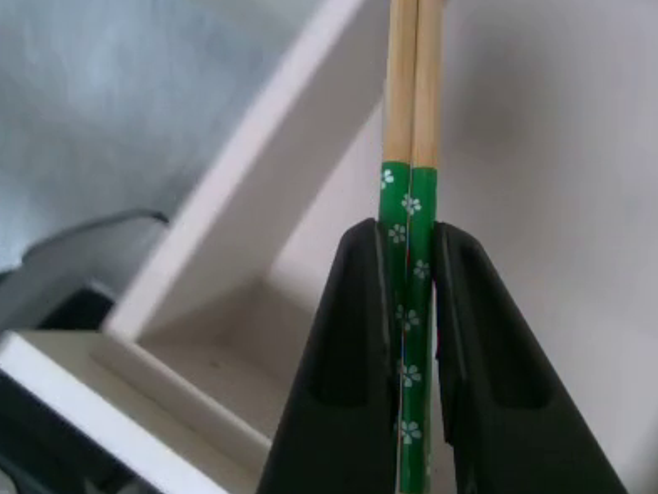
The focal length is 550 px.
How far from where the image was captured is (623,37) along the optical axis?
40.6cm

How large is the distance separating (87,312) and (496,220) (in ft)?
1.405

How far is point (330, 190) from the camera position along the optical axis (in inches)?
16.31

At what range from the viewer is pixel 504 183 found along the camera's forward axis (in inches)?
15.56

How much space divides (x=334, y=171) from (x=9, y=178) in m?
0.766

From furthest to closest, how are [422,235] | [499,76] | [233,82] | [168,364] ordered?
[233,82]
[499,76]
[168,364]
[422,235]

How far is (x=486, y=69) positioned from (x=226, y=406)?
307 mm

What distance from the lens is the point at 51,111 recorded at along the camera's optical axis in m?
0.958

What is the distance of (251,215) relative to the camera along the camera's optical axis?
335 mm

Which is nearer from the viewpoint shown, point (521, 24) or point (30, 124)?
point (521, 24)

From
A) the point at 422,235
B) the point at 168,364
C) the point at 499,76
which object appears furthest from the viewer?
the point at 499,76

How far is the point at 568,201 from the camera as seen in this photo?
0.387 meters

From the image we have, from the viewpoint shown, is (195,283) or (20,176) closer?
(195,283)

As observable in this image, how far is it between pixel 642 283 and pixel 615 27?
0.657ft

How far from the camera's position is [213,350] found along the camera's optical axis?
379 mm

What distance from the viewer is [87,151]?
0.936 m

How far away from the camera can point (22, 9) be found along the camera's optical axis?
0.994 m

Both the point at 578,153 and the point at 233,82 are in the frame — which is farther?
the point at 233,82

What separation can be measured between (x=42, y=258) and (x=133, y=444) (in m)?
0.425

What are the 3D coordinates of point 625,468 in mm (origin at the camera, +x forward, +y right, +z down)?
(345, 196, 146)

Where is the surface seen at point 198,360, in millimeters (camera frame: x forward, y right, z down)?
(341, -79, 70)

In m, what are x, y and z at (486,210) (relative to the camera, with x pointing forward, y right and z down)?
(0.392, 0.115, -0.027)

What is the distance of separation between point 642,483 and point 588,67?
11.78 inches
